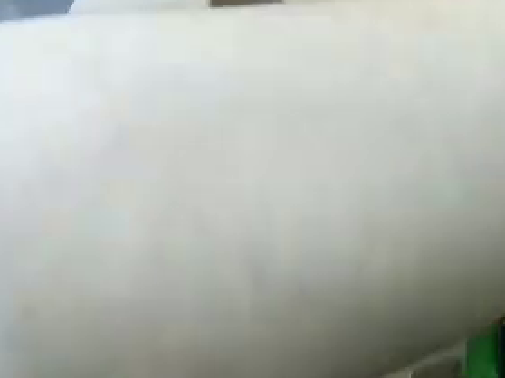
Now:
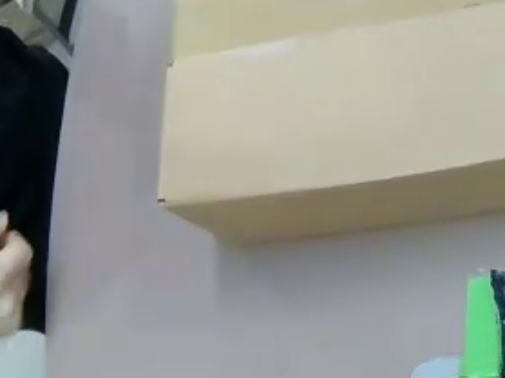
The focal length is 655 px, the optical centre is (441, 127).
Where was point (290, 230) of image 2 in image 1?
out of view
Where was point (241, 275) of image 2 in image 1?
out of view
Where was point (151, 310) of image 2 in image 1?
out of view
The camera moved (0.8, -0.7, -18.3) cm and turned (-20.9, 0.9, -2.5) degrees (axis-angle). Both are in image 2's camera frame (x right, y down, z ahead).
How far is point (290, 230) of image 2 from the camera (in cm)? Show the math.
In image 1: out of view, so can't triangulate
Estimated depth: about 43.6 cm
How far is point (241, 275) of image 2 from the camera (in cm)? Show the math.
In image 1: out of view, so can't triangulate
Estimated depth: about 45.7 cm
